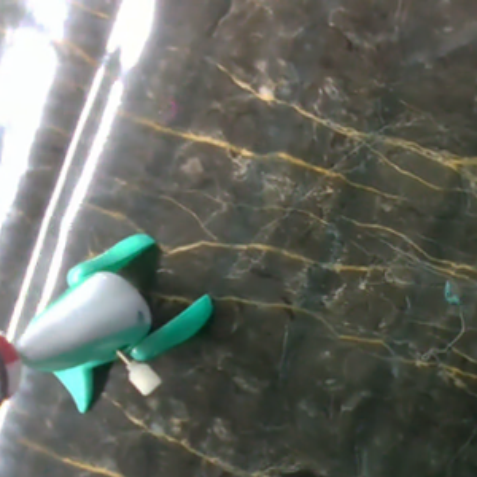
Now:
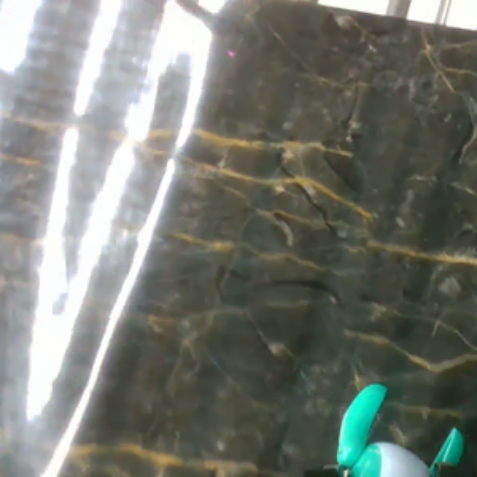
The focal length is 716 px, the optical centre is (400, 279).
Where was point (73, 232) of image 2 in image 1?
out of view
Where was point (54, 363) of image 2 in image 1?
out of view
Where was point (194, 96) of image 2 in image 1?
out of view
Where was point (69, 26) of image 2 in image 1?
out of view
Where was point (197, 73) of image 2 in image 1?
out of view
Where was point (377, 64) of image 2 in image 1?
out of view
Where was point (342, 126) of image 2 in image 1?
out of view
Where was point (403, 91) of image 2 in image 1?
out of view
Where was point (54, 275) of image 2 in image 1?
out of view
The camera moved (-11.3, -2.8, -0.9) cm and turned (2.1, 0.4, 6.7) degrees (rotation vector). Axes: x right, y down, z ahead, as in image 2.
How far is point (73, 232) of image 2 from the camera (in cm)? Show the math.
Match in image 1: out of view, so can't triangulate
Estimated depth ≈ 32.9 cm
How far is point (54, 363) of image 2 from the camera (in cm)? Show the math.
Match in image 1: out of view, so can't triangulate
Estimated depth ≈ 33.2 cm
